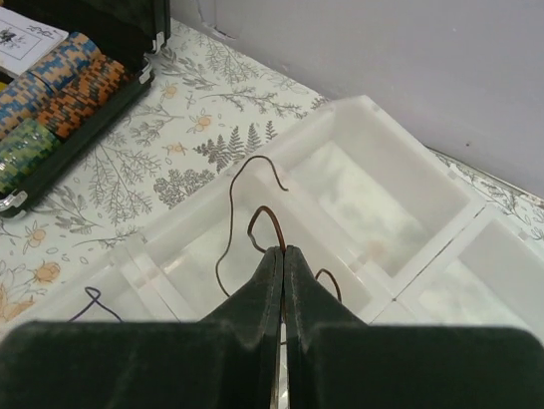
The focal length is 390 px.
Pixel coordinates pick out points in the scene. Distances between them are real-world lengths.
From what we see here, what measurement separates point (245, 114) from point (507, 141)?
27.9cm

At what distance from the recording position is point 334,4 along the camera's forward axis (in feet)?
1.245

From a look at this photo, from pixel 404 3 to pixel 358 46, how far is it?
6.8cm

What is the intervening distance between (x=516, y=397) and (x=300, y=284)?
0.074 meters

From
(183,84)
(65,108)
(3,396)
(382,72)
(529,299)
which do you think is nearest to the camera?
(3,396)

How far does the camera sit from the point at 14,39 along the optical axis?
0.429 meters

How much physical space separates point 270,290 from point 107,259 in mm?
250

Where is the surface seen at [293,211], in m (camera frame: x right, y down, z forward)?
(0.017, 0.006, 0.300)

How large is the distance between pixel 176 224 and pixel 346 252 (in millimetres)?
141

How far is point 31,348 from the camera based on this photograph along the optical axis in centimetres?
3.4

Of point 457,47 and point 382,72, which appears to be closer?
point 457,47

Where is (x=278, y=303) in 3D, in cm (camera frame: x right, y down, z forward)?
(0.2, 2.3, 9.1)

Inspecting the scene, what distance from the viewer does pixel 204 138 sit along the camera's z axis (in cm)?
42.0

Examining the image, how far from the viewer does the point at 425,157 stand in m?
0.329

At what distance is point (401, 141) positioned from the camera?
0.338 m

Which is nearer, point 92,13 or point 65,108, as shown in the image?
point 65,108

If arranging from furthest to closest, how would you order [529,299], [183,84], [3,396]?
1. [183,84]
2. [529,299]
3. [3,396]

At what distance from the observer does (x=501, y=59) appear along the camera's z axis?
0.333 m

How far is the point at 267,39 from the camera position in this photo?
1.511 ft

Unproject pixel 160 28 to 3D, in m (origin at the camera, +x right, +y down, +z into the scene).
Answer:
(-0.112, -0.177, 0.398)

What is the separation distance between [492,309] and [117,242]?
13.81 inches

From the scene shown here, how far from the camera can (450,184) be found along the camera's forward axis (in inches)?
12.58

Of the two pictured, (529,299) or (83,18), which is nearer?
(529,299)
